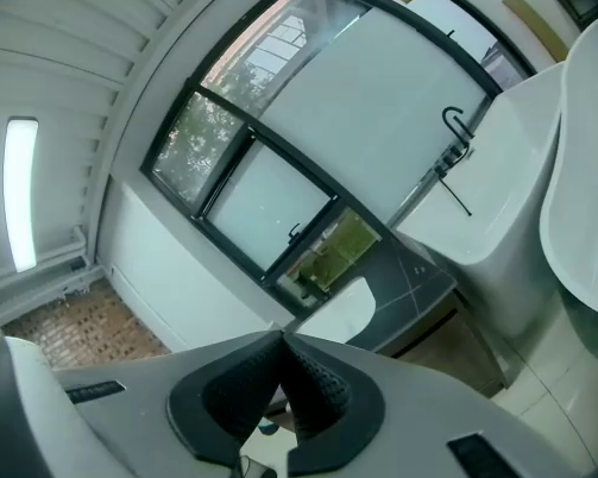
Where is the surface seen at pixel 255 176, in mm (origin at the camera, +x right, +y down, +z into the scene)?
(-417, -604, 1648)

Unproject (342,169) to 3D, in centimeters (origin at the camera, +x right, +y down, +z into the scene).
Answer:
(39.5, -61.7, 153.8)

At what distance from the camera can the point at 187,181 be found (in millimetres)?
1751

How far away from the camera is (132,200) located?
4.738 feet

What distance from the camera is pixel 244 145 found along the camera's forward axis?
156.2 centimetres

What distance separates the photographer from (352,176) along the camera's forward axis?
60.61 inches

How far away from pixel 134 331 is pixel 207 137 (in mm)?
2793

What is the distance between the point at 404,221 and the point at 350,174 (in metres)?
0.648

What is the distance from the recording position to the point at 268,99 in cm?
147.8

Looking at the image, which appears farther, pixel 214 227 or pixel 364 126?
pixel 214 227

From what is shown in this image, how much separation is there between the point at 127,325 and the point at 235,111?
3.126 metres

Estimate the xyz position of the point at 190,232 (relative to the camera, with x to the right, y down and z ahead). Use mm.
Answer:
(-1115, -73, 1668)

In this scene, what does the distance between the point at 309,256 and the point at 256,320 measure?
787 mm

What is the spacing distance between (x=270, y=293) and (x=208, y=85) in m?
2.403

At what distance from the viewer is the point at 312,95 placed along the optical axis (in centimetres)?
142.8

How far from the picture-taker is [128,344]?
162.5 centimetres

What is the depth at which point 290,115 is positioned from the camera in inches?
58.71

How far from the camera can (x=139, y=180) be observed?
63.86 inches

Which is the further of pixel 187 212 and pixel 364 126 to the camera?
pixel 187 212

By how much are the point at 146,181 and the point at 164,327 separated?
192.0cm
